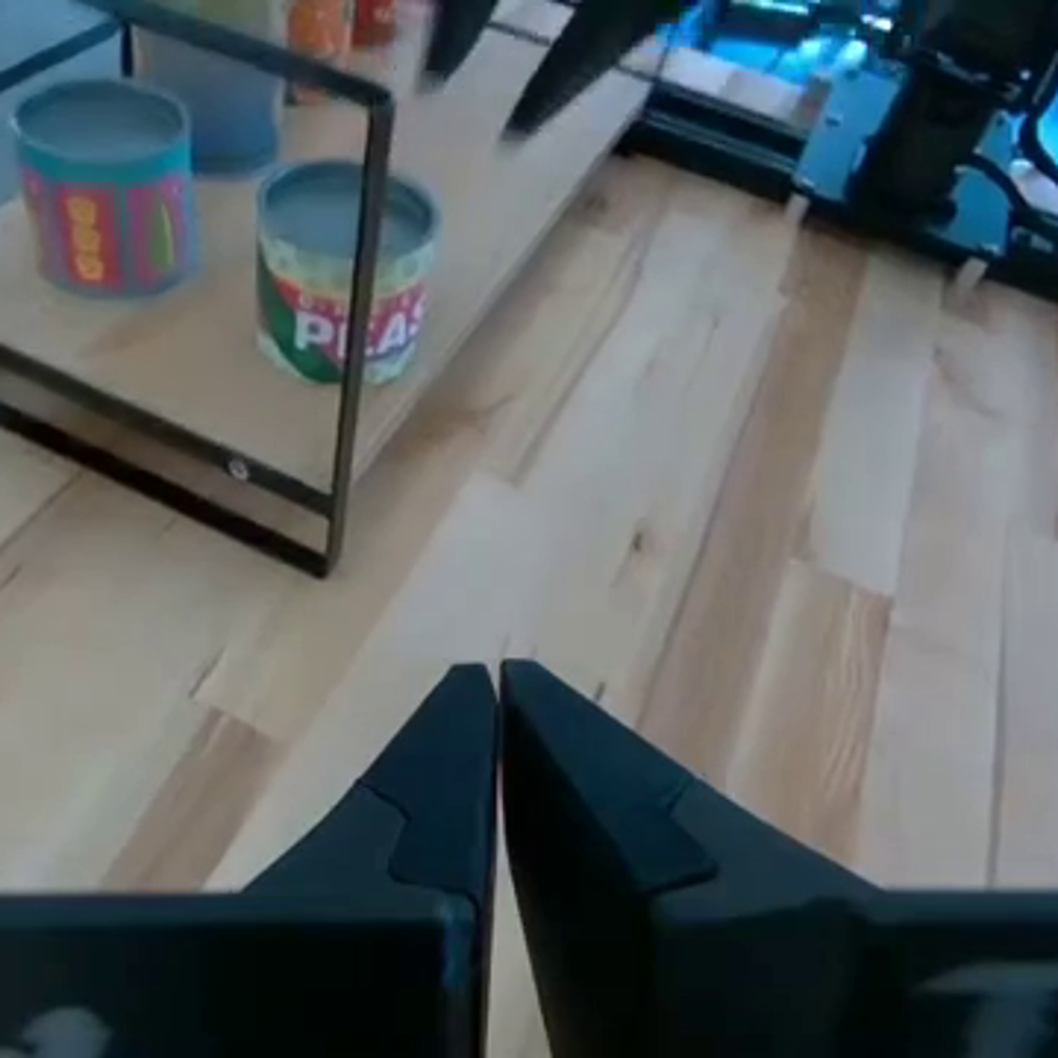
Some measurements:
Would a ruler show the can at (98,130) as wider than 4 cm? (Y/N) Y
